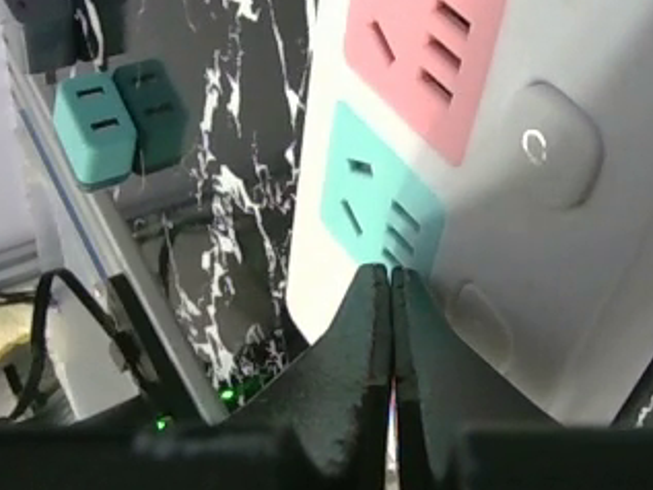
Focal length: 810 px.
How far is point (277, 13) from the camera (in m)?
0.226
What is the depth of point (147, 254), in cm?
42.8
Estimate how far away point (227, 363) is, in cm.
37.1
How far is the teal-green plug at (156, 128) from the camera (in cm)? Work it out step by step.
Real size ≈ 4.7 cm
Opposite edges: (142, 63), (165, 167)
Size in the image = sqrt((165 - 142)^2 + (167 - 63)^2) = 107 px
Depth = focal length * real size / size in the image = 810 * 4.7 / 107 = 35.6 cm
